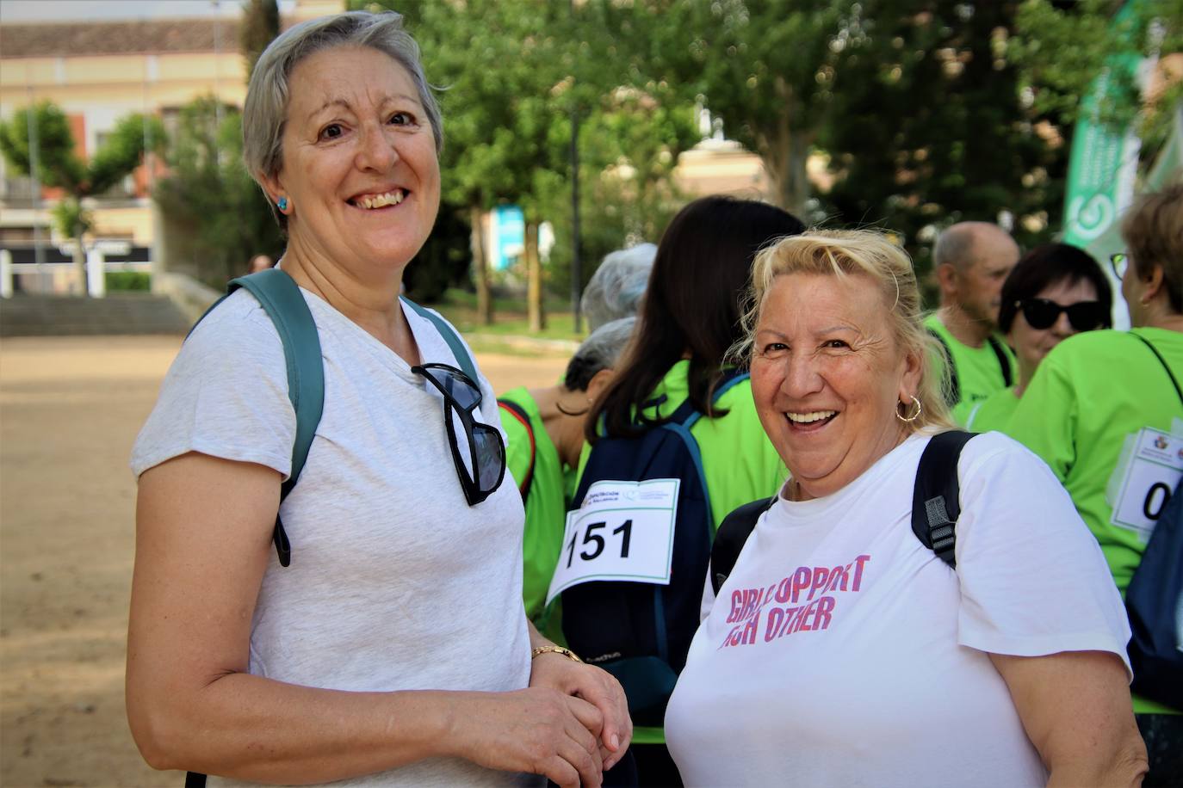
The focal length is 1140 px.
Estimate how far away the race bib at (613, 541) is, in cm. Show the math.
Edge pixels: (546, 602), (680, 481)
True span ≈ 42.4 cm
Span in pixels = sqrt((680 - 546)^2 + (602 - 481)^2) = 181 px
Distance = focal length * true span / span in pixels = 1140 * 42.4 / 181 = 267.0 cm
